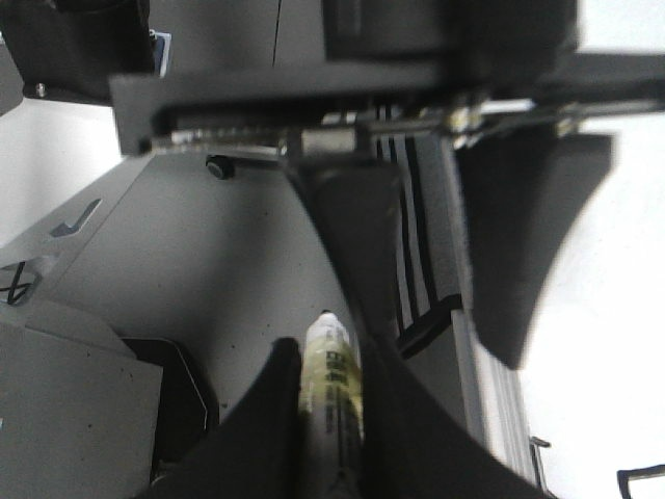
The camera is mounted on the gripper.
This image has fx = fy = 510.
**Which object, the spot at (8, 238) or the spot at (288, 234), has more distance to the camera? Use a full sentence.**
Between the spot at (8, 238) and the spot at (288, 234), the greater distance from the camera belongs to the spot at (288, 234).

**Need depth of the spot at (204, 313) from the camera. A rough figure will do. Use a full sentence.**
The spot at (204, 313) appears at a camera distance of 115 cm.

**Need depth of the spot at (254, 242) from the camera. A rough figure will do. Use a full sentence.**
The z-distance from the camera to the spot at (254, 242) is 125 cm.

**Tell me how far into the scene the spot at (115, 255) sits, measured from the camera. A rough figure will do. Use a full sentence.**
In camera coordinates, the spot at (115, 255) has a depth of 119 cm.

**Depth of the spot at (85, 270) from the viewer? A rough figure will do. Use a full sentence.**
Looking through the camera, the spot at (85, 270) is about 116 cm away.

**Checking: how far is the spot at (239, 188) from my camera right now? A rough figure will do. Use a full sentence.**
The spot at (239, 188) appears at a camera distance of 132 cm.

